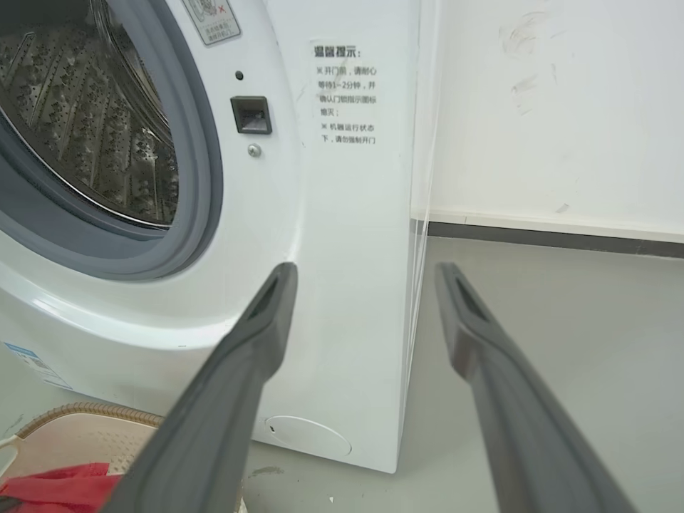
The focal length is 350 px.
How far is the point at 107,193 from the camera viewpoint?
55.5cm

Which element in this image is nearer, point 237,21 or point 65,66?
point 237,21

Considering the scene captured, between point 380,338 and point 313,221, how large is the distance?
0.382ft

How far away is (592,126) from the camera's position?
2.133ft

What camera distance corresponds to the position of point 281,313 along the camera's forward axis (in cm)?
9.3

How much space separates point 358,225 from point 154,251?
204 mm

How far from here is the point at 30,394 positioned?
0.63m

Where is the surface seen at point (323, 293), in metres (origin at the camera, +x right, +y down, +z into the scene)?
(-0.014, 0.028, 0.267)

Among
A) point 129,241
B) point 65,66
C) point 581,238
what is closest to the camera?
point 129,241

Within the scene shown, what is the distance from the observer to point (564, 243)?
81.2 cm

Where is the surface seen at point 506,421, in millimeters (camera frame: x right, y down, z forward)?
(31, 31, 65)

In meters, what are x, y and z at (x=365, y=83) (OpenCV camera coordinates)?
(0.011, -0.083, 0.166)

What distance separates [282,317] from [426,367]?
0.57 m

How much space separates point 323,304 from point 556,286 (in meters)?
0.66

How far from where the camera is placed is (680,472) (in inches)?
17.18

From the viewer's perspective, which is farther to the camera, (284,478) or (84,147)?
(84,147)

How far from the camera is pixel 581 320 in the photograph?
654 mm

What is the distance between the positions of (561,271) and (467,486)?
522 mm

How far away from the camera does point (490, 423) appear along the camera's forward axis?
70mm

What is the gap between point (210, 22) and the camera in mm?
187

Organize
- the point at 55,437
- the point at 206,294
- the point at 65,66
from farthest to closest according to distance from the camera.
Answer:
1. the point at 65,66
2. the point at 55,437
3. the point at 206,294

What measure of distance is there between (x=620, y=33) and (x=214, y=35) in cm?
70.3
